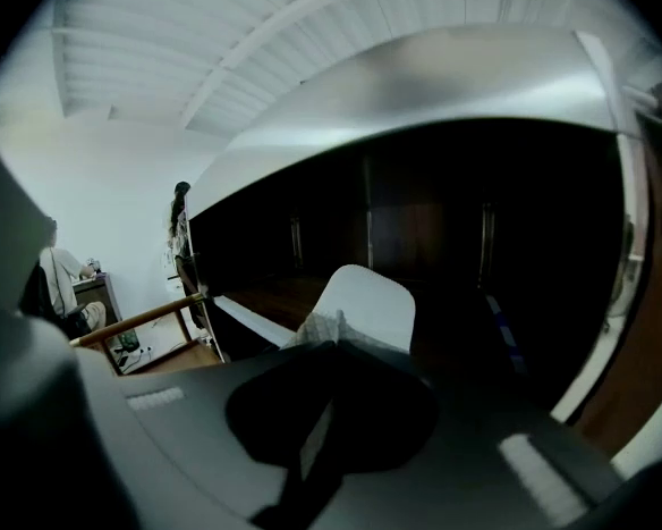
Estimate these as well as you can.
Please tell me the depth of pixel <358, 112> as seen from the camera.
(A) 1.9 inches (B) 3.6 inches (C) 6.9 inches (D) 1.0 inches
(B)
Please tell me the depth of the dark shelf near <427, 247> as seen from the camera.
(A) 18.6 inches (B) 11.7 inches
(A)
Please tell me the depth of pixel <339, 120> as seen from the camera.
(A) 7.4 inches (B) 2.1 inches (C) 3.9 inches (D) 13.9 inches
(C)
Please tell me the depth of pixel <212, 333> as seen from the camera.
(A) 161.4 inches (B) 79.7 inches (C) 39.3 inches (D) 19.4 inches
(D)
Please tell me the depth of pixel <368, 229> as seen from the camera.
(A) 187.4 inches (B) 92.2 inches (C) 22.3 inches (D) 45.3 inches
(C)
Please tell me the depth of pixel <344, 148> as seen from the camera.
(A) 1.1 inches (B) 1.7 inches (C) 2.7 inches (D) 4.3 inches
(D)
